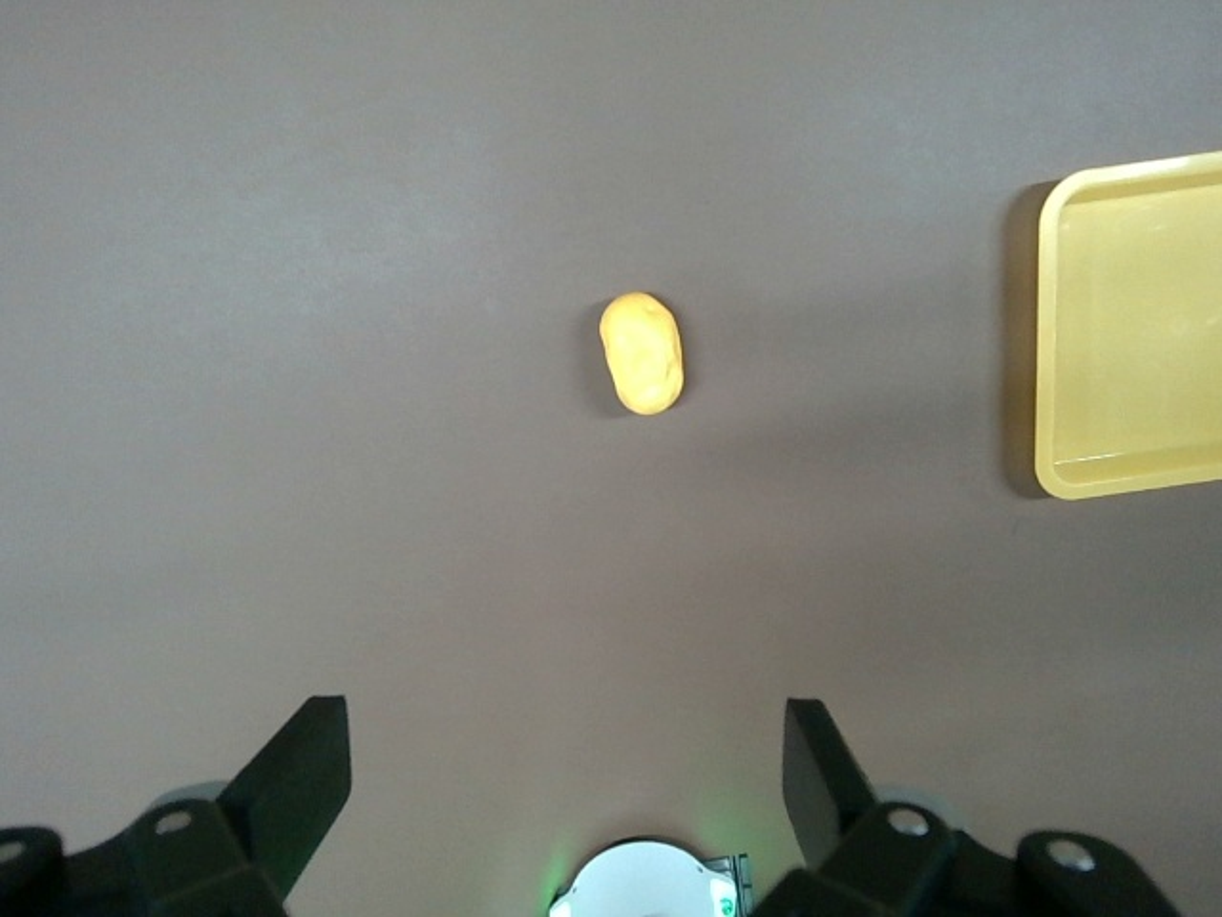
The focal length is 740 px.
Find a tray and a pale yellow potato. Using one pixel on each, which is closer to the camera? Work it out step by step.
Tray: at (1131, 234), depth: about 58.4 cm
Pale yellow potato: at (638, 329), depth: about 53.0 cm
Depths: 53.0 < 58.4
Closer to the camera: pale yellow potato
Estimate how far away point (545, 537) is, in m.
0.621
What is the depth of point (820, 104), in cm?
55.1
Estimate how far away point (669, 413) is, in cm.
60.2
